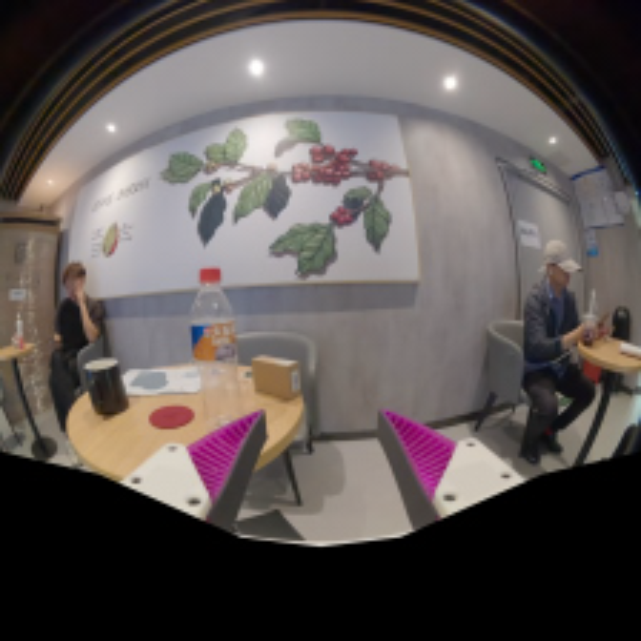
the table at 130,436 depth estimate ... 0.27 m
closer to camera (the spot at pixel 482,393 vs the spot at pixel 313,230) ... The spot at pixel 313,230
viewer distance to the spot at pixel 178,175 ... 1.27 m
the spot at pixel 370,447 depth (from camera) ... 1.45 m
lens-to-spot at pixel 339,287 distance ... 1.42 m
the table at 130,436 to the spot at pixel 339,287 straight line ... 1.27 m
